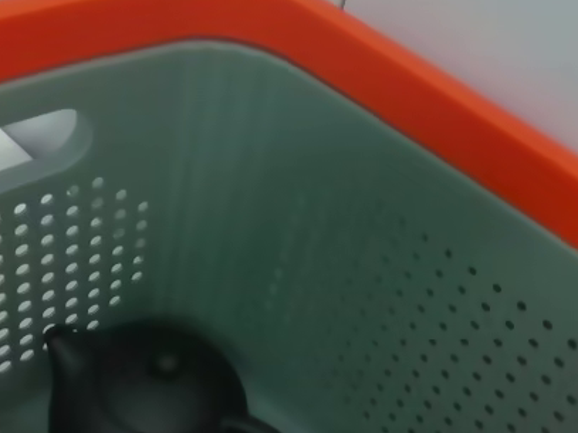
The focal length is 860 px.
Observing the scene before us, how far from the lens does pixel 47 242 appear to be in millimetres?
327

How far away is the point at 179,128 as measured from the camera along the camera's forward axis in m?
0.33

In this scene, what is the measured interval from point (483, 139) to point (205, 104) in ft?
0.35

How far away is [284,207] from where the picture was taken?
34.4 centimetres

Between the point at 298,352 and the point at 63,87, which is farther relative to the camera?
the point at 298,352

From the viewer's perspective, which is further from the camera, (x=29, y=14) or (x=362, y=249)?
(x=362, y=249)

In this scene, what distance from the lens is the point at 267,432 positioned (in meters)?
0.36

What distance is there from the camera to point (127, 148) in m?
0.32

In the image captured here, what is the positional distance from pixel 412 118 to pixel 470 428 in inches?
4.96

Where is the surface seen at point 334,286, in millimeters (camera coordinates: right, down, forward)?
(18, 28, 348)

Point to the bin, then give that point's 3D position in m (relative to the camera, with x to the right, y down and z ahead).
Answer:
(429, 311), at (0.053, 0.036, 0.321)

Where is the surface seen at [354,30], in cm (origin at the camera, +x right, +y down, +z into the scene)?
(2.2, -6.3, 29.3)

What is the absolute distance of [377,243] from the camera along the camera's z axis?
1.059 ft

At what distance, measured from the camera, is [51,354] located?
355 mm

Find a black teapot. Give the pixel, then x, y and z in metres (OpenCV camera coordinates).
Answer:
(149, 413), at (-0.054, 0.077, 0.335)

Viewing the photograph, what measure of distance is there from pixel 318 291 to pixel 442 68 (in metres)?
0.11

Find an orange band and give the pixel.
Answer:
(402, 70)

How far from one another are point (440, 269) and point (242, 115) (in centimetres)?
9.4

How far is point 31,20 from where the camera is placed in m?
0.26
